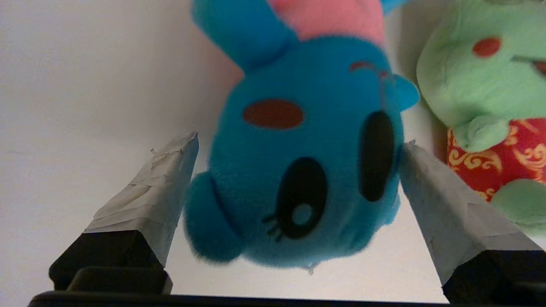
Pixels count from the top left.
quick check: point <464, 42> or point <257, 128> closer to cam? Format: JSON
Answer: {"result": "point <257, 128>"}
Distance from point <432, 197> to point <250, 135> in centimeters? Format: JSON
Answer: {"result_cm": 6.9}
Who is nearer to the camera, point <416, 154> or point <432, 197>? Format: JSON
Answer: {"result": "point <432, 197>"}
